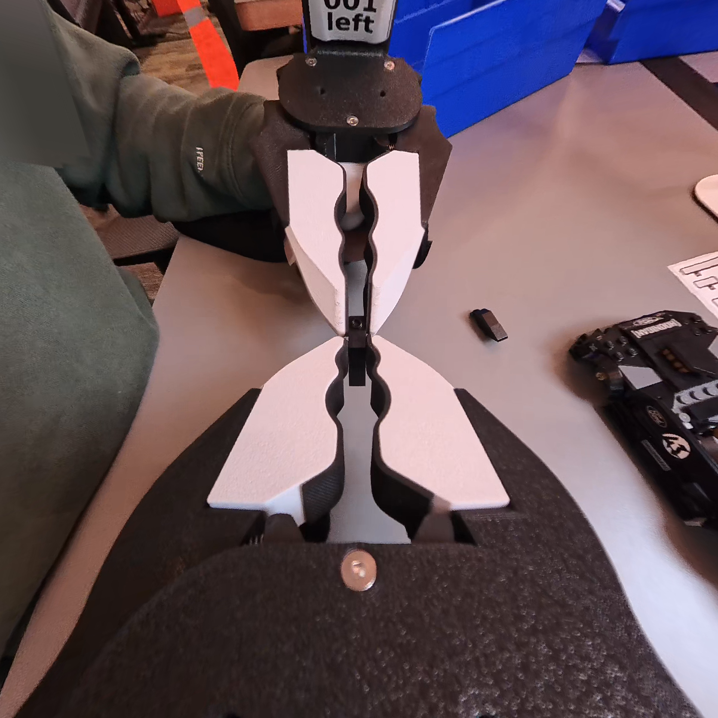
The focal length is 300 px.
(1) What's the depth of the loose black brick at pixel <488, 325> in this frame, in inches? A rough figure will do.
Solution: 8 in
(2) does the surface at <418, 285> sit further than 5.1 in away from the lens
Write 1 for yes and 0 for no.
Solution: 1
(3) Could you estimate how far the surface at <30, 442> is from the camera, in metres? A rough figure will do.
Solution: 0.16 m
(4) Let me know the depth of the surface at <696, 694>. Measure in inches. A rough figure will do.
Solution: 5 in
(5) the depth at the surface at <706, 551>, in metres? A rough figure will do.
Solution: 0.15 m
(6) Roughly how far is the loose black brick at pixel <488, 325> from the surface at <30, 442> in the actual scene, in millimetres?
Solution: 278 mm
